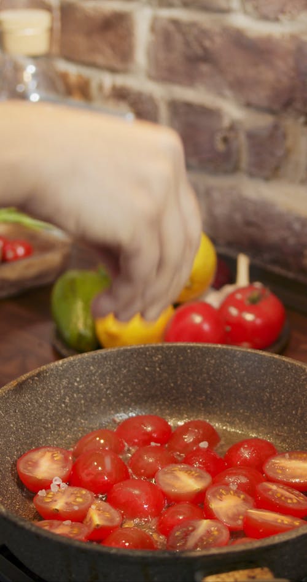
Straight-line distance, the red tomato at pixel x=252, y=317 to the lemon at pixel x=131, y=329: 13 cm.
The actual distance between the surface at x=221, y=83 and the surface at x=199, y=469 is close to 58 cm.
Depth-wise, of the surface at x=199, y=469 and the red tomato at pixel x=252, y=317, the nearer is the surface at x=199, y=469.
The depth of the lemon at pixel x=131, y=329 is 115 cm.
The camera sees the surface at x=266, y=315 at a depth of 115 cm.
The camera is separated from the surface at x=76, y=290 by 119 cm.
